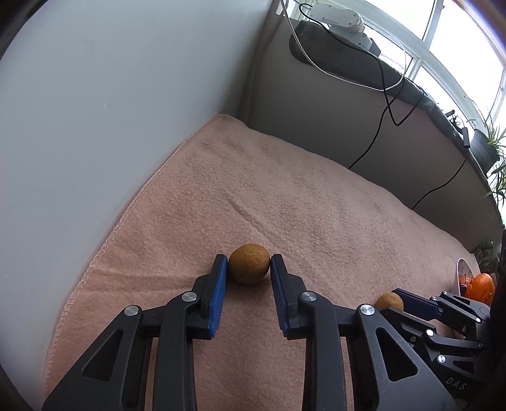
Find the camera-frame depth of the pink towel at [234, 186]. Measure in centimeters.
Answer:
17.0 cm.
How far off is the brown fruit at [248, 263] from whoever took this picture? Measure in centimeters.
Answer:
Estimated at 11.0 cm.
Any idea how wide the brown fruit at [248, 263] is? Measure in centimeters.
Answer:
Maybe 2.5 cm.
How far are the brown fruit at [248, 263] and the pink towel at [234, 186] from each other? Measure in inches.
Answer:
3.1 in
